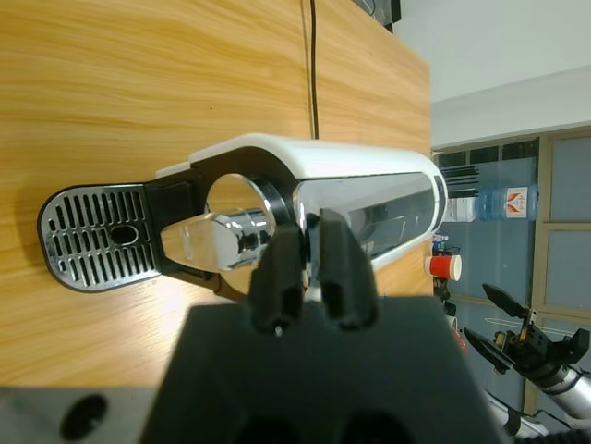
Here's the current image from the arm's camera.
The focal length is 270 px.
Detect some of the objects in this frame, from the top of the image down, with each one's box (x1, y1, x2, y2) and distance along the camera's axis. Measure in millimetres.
white coffee machine: [38, 134, 447, 299]; 129 mm
blue water bottle: [476, 185, 538, 221]; 1883 mm

